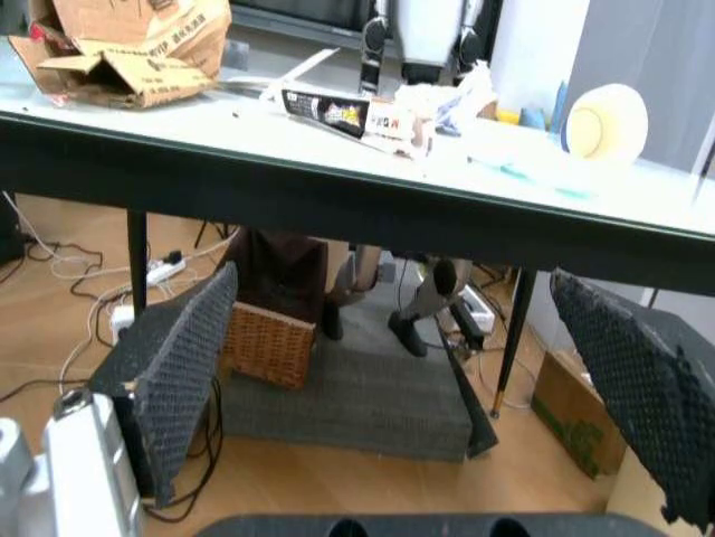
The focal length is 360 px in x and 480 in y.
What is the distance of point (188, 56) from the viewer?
1.305 feet

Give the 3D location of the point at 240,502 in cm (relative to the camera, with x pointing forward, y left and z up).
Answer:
(92.5, 29.5, -44.7)

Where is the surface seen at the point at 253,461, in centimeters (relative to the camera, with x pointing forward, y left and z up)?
(102.4, 29.1, -40.5)

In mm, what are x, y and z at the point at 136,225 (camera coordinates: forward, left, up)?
(974, 593, 93)

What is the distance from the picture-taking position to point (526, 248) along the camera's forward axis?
29.5cm

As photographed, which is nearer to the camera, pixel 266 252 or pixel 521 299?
pixel 521 299

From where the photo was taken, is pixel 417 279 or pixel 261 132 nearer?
pixel 261 132

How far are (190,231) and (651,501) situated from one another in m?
2.18

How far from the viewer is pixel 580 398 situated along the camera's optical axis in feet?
3.94

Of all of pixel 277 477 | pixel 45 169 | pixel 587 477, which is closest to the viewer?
pixel 45 169

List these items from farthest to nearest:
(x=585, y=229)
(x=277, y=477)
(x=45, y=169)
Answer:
(x=277, y=477)
(x=585, y=229)
(x=45, y=169)

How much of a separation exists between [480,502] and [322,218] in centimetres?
100.5

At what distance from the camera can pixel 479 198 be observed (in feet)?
0.89

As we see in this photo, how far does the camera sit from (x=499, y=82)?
243.1 cm

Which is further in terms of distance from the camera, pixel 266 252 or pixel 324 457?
pixel 266 252

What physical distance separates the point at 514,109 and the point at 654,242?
8.318ft

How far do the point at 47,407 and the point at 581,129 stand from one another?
4.591ft

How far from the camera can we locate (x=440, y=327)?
60.98 inches

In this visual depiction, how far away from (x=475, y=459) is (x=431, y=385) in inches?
8.50

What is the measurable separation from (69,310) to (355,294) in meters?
1.14

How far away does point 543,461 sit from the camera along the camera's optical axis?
3.912ft

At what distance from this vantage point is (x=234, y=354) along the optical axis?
3.503 ft

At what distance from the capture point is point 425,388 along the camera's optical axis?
1.20 meters
